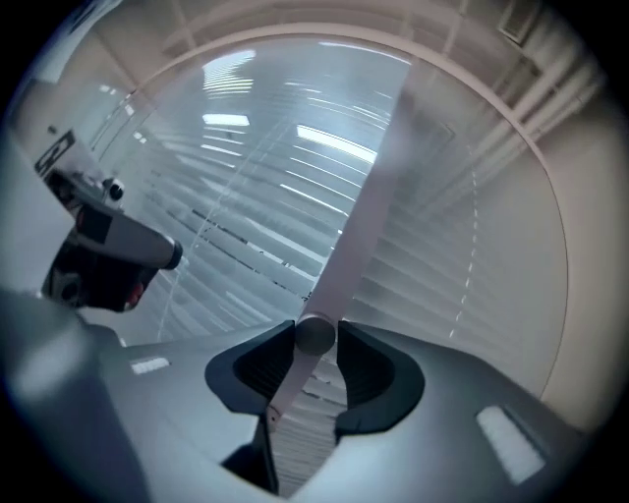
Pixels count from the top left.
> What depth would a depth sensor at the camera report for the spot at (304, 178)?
The camera is 166 mm from the spot at (304, 178).
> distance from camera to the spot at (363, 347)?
About 68 mm.
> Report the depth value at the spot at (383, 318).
132 mm, roughly.
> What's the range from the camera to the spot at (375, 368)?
57 mm, roughly.
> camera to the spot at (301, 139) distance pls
The camera is 180 mm from the spot at (301, 139).
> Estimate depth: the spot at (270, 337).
About 71 mm from the camera.
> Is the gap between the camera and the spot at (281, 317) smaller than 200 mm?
Yes.
